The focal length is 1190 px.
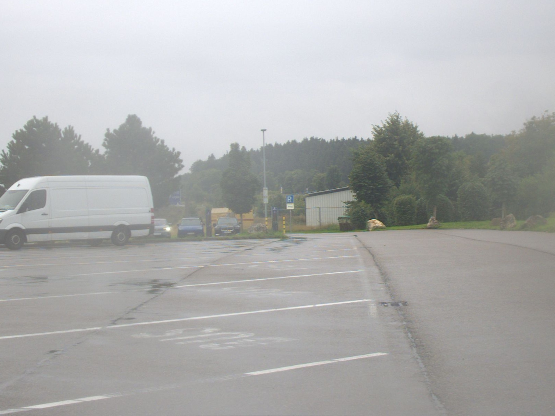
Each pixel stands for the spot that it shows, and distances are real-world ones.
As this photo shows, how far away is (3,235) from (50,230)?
63.7 inches

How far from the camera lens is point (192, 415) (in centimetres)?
776

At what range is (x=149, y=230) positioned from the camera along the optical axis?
43939mm

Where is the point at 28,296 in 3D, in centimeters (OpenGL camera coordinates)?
(-341, -121, -1627)

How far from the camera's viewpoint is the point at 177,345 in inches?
432

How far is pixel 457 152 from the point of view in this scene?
231 ft

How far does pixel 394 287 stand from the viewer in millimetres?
17421

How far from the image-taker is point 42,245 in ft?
138

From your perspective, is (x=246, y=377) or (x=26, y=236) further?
(x=26, y=236)

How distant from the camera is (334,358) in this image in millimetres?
10167

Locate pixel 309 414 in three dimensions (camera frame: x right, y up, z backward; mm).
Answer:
(210, -1345, -7784)

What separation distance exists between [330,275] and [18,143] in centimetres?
3113

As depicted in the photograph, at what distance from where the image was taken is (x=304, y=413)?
25.6ft

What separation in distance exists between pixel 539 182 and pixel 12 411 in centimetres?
6859

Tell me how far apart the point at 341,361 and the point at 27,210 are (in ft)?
105

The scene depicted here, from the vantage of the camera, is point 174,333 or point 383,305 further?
point 383,305

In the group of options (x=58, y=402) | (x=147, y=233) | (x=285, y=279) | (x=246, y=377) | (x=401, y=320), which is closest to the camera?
(x=58, y=402)

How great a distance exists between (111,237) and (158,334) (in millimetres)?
31020

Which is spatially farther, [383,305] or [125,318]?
[383,305]

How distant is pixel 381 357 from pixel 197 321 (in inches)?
143

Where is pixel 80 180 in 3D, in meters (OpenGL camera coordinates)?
(-7.00, 0.96, -42.18)

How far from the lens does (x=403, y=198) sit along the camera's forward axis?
3066 inches

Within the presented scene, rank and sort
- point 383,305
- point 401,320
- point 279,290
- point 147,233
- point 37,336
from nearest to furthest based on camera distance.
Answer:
point 37,336
point 401,320
point 383,305
point 279,290
point 147,233
